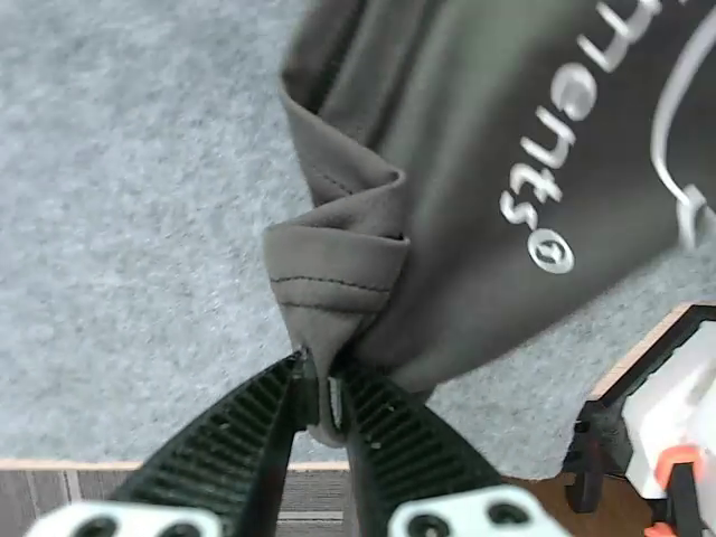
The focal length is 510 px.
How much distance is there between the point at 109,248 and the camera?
18.8cm

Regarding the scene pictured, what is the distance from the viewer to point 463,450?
0.089m

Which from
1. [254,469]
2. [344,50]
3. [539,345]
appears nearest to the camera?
[254,469]

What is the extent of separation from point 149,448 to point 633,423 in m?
0.216

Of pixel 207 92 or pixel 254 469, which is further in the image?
pixel 207 92

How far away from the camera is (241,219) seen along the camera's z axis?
18.6 centimetres

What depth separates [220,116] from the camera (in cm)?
17.1

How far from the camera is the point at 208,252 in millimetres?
191

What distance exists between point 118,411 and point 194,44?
0.152 m

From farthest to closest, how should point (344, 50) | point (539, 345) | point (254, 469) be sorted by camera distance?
point (539, 345), point (344, 50), point (254, 469)

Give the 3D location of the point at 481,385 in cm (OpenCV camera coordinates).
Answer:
(5.9, 5.3, 22.3)

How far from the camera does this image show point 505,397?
0.742 feet

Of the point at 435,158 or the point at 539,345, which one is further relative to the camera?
the point at 539,345

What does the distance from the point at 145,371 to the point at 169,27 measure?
0.432 ft

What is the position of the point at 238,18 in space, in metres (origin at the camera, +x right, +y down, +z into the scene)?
(-0.033, -0.076, 0.159)

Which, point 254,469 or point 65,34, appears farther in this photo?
point 65,34

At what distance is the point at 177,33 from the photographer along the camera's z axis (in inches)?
6.28

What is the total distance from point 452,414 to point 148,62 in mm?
184

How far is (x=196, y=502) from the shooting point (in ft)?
0.257

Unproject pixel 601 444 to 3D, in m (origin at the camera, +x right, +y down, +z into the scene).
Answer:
(0.120, 0.085, 0.242)

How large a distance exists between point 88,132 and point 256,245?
0.220ft

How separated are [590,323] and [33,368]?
22.8cm

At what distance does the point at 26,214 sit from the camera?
0.182 metres
